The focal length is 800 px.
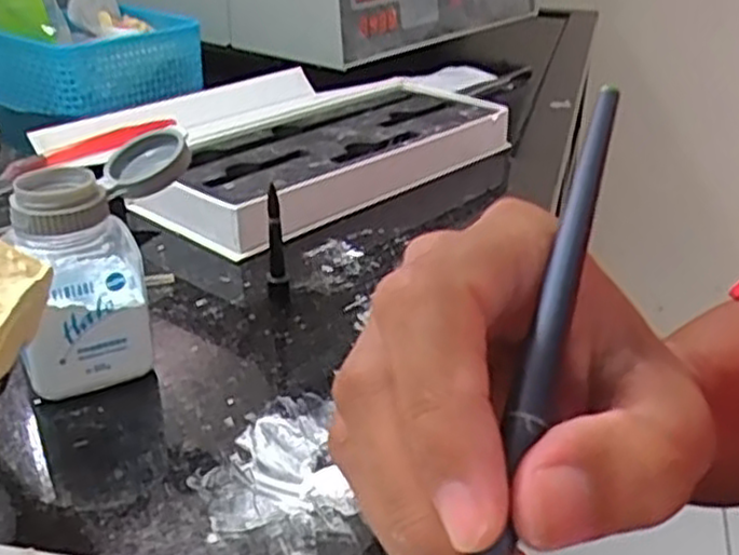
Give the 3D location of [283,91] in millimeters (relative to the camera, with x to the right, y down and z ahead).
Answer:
(-62, -133, 572)

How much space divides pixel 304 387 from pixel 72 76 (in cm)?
37.4

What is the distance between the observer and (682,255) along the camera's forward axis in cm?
114.6

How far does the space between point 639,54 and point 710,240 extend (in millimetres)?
282

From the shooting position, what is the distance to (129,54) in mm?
565

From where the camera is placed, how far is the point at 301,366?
0.917 ft

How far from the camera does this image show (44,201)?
0.237 m

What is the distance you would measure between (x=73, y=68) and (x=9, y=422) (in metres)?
0.357

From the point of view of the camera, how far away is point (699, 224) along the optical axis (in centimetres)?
112.8

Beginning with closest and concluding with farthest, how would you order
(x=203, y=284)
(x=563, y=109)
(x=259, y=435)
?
(x=259, y=435)
(x=203, y=284)
(x=563, y=109)

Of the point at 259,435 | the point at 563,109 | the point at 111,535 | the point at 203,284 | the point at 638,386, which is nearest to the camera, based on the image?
the point at 638,386

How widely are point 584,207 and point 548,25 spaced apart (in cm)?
81.8

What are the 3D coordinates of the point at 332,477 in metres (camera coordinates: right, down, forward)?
(-0.011, 0.058, 0.231)

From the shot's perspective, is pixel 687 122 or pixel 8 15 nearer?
pixel 8 15

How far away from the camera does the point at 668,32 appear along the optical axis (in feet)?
3.434

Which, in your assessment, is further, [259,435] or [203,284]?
[203,284]

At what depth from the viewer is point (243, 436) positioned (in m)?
0.247

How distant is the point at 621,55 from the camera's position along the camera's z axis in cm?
103.8

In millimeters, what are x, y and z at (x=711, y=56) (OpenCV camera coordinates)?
(445, -287, 1064)

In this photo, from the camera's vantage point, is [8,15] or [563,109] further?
[563,109]

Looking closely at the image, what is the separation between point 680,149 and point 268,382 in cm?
95.6

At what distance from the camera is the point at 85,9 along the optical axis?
0.623 meters

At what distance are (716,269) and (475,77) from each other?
0.632 meters
